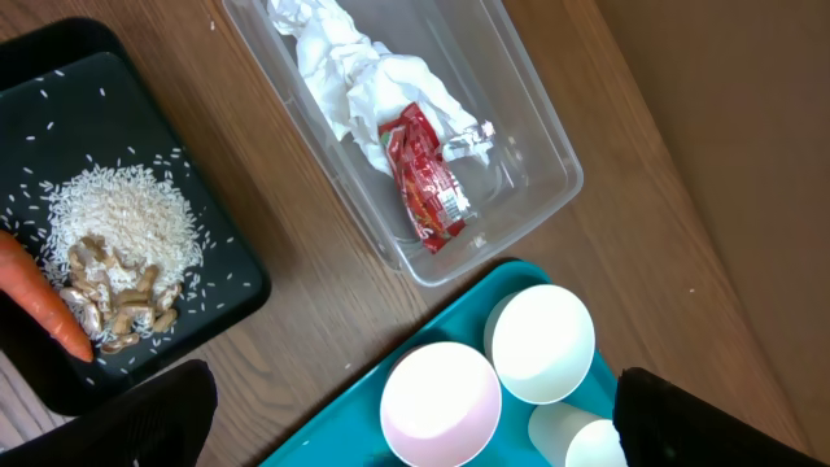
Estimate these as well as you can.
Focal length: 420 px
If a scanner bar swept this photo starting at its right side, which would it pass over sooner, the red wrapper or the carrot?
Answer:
The red wrapper.
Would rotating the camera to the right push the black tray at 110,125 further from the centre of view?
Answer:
Yes.
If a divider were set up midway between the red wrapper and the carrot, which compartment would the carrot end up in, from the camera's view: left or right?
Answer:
Left.
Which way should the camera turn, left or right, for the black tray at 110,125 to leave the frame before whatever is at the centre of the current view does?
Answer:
Right.
